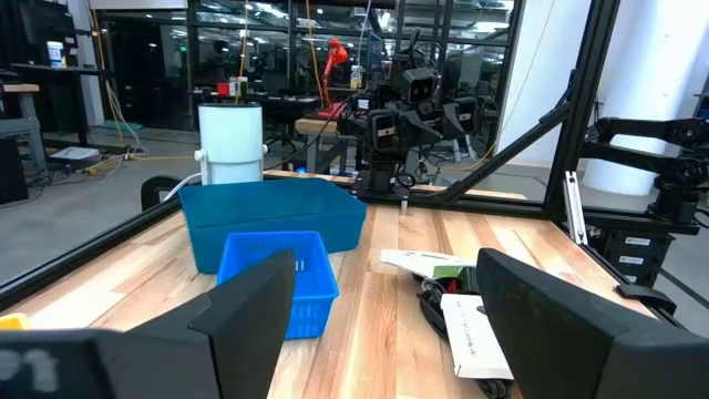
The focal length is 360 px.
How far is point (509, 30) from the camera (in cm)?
383.4
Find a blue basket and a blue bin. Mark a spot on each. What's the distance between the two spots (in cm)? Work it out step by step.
Blue basket: pixel (249, 247), depth ≈ 45.2 cm
Blue bin: pixel (291, 204), depth ≈ 66.9 cm
Offset in the image plane ≈ 5.5 cm
Depth offset = 66.9 − 45.2 = 21.7 cm
Total distance = √(offset in the image plane² + depth offset²) = √(5.5² + 21.7²) = 22.4 cm
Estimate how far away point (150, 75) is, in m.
4.42
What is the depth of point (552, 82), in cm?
380.6
